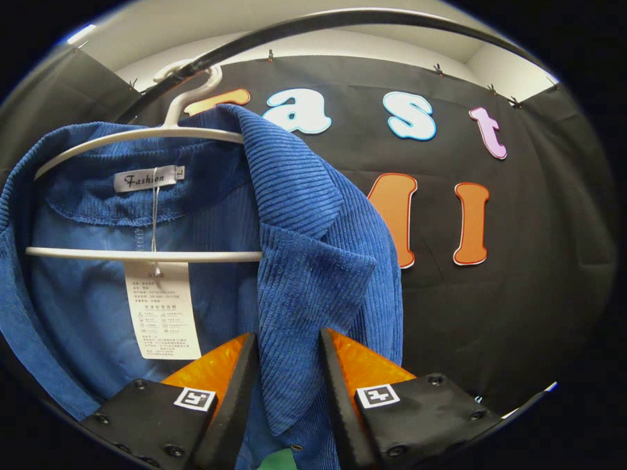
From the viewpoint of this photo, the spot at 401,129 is 68.4 centimeters away.
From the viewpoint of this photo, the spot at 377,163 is 68.4 centimeters away.
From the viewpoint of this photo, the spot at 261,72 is 68.5 centimeters away.
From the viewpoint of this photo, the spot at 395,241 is 67.9 centimeters away.
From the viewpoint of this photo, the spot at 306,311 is 13.7 centimeters away.
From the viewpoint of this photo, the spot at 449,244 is 66.9 centimeters away.
